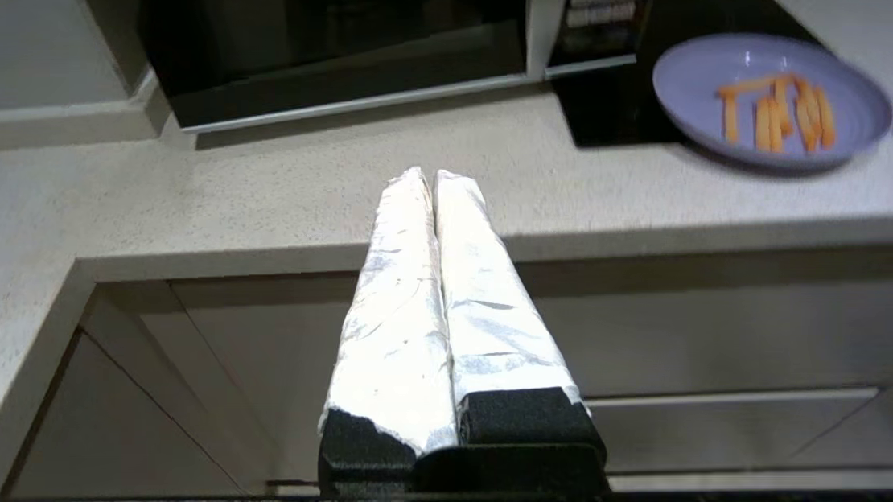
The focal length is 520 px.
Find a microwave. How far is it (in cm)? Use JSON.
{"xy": [311, 18], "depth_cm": 47.4}
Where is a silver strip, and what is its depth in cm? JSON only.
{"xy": [497, 82], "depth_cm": 53.2}
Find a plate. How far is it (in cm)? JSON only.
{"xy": [719, 60], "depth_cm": 51.9}
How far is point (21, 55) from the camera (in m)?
0.523
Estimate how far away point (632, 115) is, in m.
0.499
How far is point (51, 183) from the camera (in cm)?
53.2
